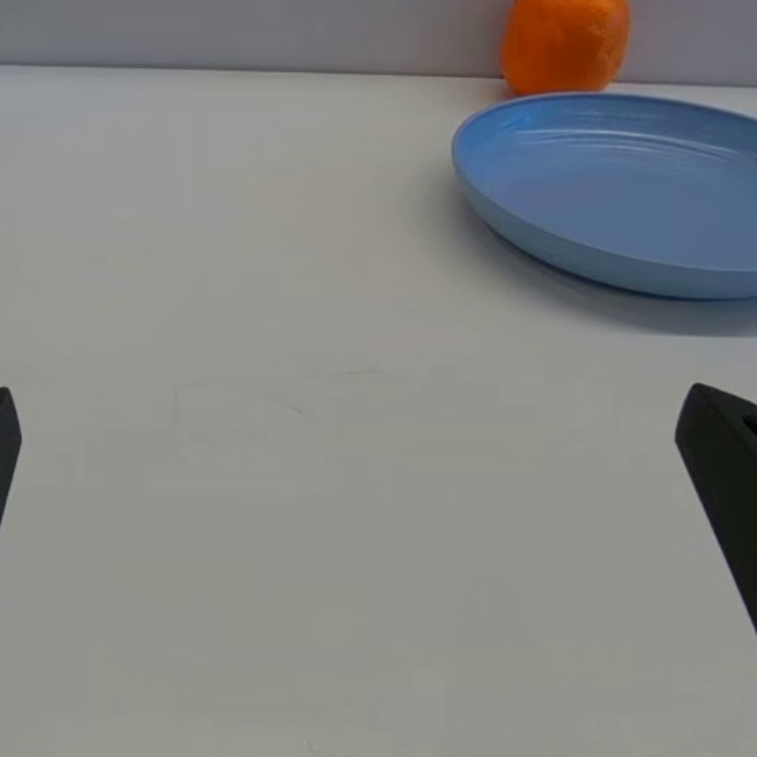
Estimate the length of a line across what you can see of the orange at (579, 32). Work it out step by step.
True span ≈ 7.1 cm
Opposite edges: (505, 32), (629, 32)
Apparent span = 629 - 505 = 124 px
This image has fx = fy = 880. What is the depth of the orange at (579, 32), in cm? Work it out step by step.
Depth = focal length * true span / apparent span = 880 * 7.1 / 124 = 50.4 cm
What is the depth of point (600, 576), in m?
0.261
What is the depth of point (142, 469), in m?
0.292
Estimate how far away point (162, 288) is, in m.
0.378
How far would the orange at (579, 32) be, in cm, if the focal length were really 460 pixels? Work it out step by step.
Depth = focal length * true span / apparent span = 460 * 7.1 / 124 = 26.3 cm
